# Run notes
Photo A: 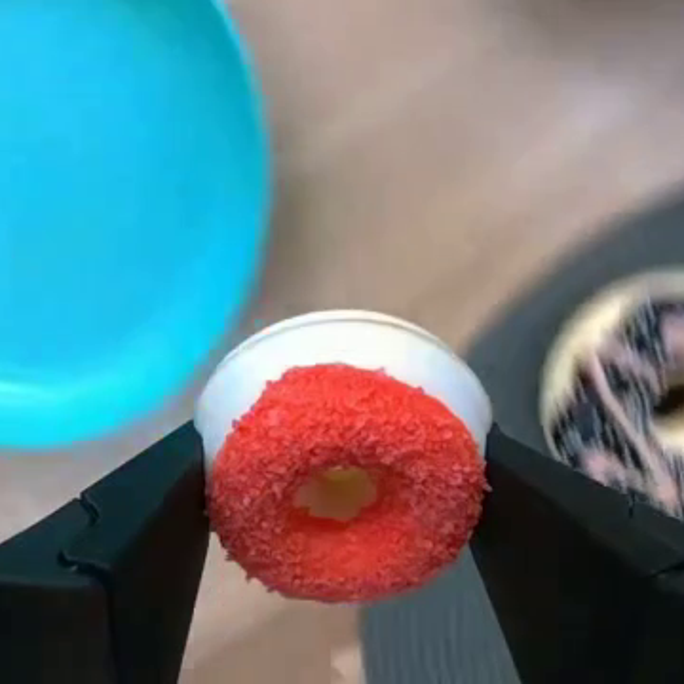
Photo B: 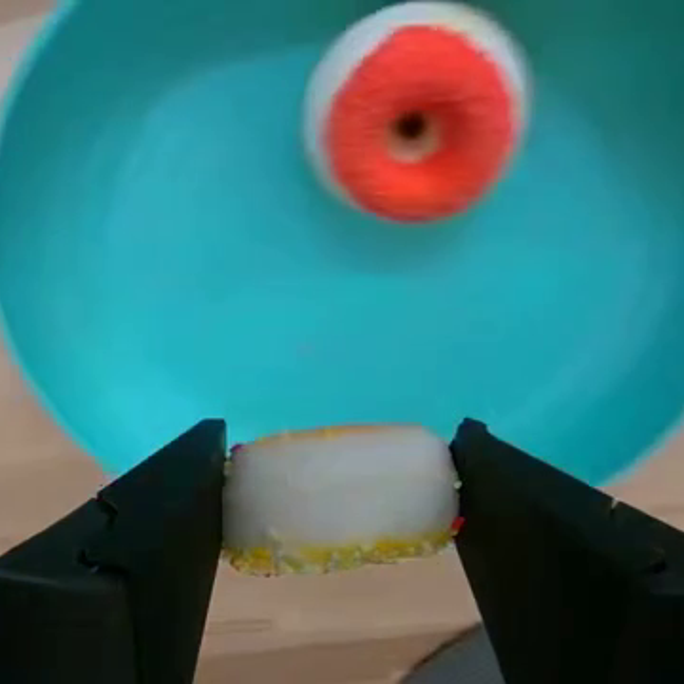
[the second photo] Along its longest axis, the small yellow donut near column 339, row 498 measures 3.5cm.
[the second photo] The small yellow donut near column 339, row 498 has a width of 2.0cm.
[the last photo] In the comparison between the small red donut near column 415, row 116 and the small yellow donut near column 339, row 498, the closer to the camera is the small yellow donut.
